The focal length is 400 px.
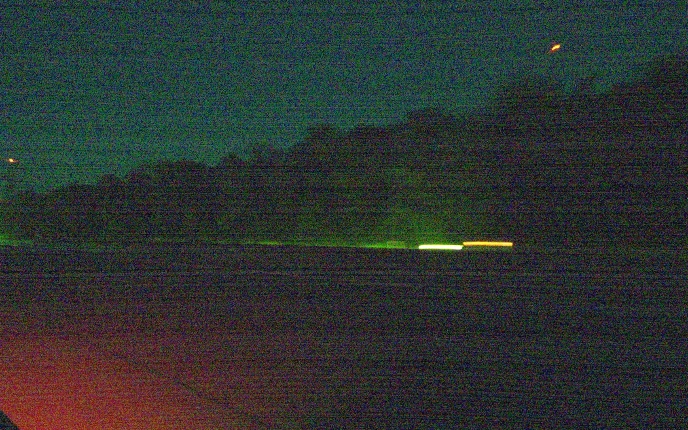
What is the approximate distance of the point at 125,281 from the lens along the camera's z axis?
11.3 meters

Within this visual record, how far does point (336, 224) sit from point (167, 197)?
35.7m

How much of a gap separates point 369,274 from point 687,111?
26.6 m

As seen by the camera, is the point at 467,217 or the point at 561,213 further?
the point at 467,217

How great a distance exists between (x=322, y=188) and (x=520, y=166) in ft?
66.7

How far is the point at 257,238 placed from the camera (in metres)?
49.6

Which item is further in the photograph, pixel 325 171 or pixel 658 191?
pixel 325 171

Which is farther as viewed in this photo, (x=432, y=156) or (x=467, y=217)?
(x=432, y=156)

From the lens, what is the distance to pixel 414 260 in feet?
39.7

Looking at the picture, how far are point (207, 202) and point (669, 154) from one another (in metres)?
51.7

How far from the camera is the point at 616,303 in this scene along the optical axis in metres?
7.57

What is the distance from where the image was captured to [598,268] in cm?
929

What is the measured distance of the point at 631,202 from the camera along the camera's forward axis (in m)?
28.3

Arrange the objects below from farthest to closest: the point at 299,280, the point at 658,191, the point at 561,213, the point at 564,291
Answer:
the point at 561,213 → the point at 658,191 → the point at 299,280 → the point at 564,291

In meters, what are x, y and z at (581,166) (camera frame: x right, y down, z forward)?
(16.45, -3.25, 29.07)

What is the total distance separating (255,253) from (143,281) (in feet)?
18.6

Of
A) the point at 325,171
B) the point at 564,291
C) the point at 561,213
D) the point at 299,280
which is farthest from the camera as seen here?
the point at 325,171

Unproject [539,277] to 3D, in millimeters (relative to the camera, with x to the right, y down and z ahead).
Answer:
(4689, 1465, 9925)

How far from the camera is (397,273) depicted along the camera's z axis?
40.1 feet

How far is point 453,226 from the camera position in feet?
114

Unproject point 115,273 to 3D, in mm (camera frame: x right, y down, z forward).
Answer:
(-7796, 1935, 13336)

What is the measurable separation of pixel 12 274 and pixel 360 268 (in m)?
12.2

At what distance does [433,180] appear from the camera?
3463 cm
